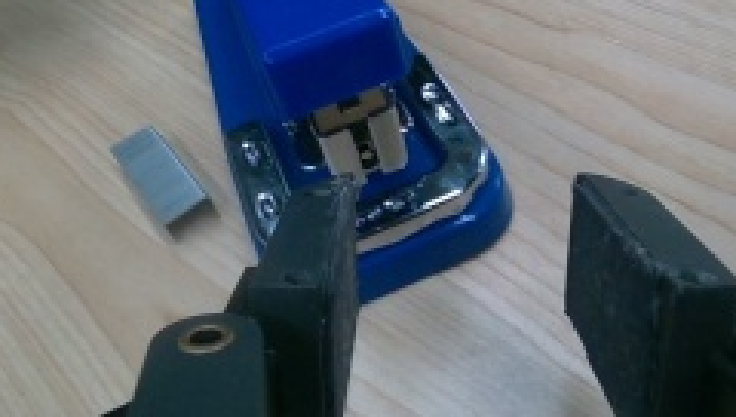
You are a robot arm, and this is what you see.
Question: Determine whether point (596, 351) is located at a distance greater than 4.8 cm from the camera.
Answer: Yes.

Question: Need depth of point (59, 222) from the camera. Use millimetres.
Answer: 180 mm.

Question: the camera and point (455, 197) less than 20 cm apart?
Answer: Yes.

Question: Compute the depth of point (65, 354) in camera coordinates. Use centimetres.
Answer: 15 cm.

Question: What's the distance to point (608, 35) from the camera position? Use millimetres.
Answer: 179 mm.

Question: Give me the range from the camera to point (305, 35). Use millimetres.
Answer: 102 mm.

